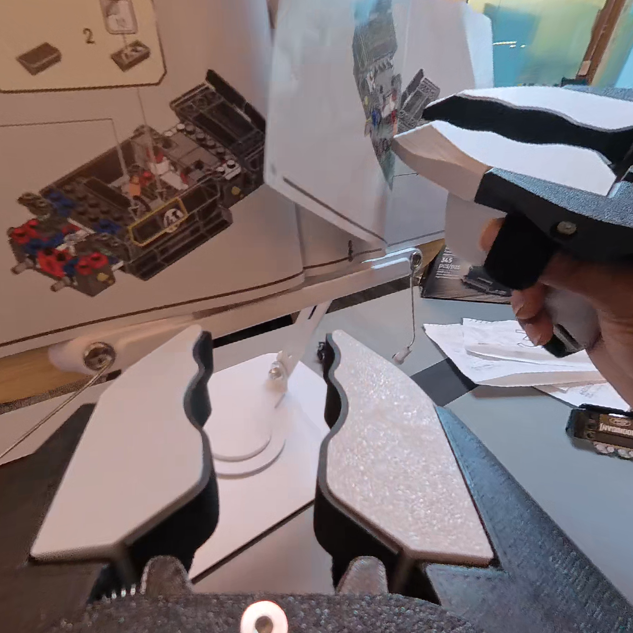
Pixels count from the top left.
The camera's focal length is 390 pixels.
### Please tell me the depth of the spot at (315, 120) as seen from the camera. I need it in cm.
16.8 centimetres

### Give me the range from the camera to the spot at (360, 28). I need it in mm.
186 millimetres

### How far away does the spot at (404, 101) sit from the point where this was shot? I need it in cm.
23.5 centimetres

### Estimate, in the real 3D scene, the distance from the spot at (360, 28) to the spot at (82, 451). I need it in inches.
7.8 inches

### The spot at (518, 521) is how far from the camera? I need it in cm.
6.8 centimetres

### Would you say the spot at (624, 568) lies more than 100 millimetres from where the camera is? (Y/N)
Y

